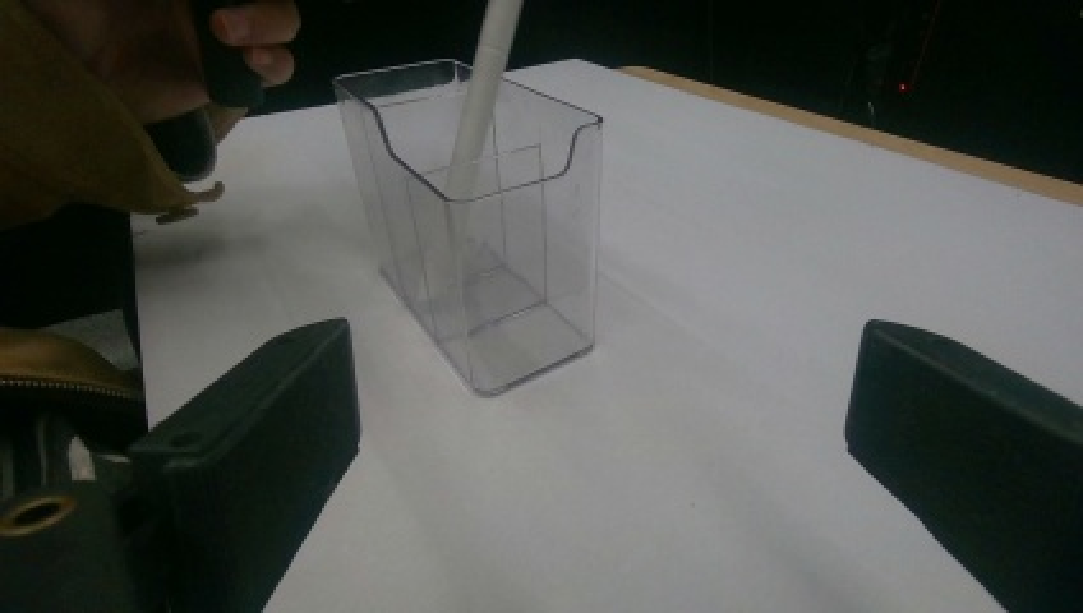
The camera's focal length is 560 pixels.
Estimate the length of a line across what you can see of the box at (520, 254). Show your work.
True size ≈ 16.1 cm
Endpoints: (426, 61), (572, 359)
Size in the image = √((572 - 426)² + (359 - 61)²) = 332 px
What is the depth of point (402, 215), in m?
0.224
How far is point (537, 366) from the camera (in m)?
0.234
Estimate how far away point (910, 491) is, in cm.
8.0
